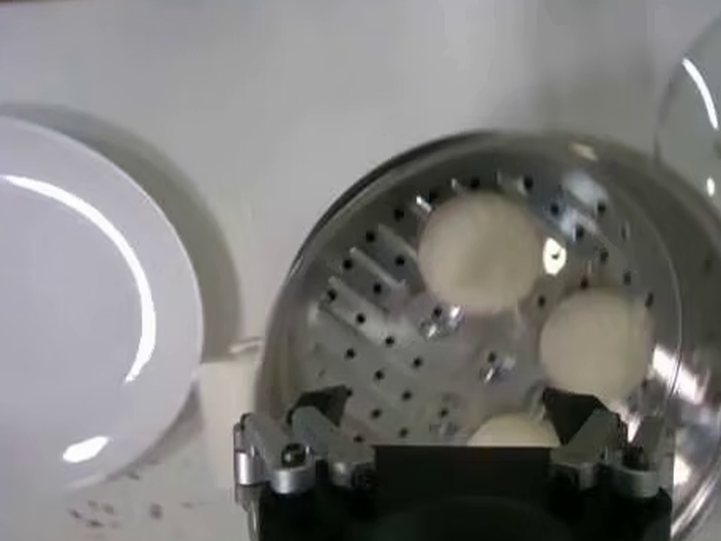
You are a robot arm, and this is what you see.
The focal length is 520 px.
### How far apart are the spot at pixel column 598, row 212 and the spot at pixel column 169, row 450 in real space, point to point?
43.8 cm

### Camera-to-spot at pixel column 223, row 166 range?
46.6 cm

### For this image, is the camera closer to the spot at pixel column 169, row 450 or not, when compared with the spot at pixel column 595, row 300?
Nope

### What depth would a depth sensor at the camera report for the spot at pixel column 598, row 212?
32.9 cm

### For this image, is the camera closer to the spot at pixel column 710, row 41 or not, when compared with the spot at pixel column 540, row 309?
Nope

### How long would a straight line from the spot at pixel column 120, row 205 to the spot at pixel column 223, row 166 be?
8.7 cm

